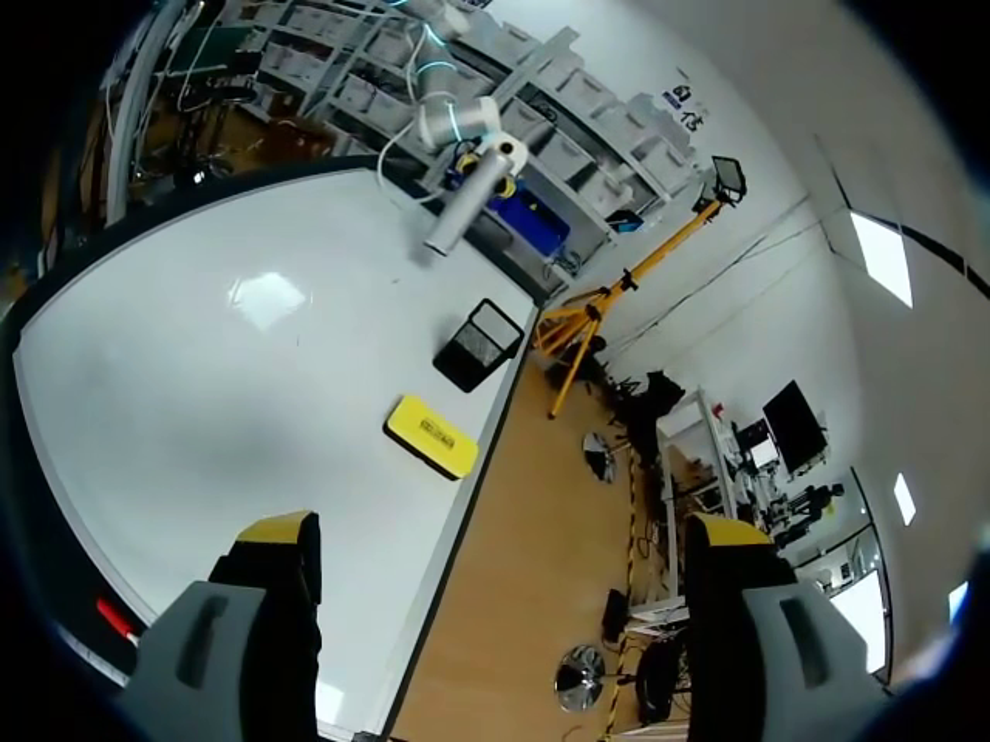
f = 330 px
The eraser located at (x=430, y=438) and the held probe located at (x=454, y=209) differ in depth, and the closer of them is the eraser.
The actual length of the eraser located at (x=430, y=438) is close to 0.112 meters.
